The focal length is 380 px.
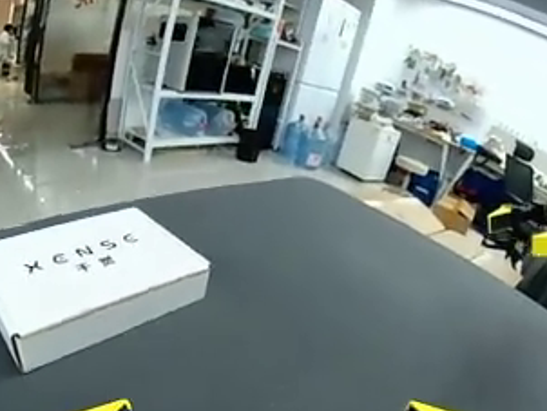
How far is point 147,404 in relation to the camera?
23.4cm

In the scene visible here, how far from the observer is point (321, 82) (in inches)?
171.34

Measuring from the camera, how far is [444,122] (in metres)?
4.57

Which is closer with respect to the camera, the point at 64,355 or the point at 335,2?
the point at 64,355

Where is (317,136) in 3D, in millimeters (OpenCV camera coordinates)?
(453, -720, 3904)

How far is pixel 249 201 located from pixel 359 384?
38.6 centimetres

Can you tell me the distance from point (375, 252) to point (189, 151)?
3179mm

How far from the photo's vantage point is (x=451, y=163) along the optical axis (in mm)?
4108

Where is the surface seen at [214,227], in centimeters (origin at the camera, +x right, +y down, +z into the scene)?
(-8.0, 2.9, 51.5)

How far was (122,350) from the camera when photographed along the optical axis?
0.904 ft

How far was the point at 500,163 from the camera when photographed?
12.296ft

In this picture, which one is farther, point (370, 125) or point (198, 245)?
point (370, 125)

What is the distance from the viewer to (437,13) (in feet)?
14.44

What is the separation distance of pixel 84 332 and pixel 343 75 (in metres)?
4.80

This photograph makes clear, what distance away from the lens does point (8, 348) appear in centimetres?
23.6

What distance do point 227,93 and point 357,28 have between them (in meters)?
2.18

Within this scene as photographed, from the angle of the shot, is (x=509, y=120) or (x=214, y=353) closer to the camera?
(x=214, y=353)

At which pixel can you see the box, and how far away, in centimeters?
(87, 281), 28.4 centimeters
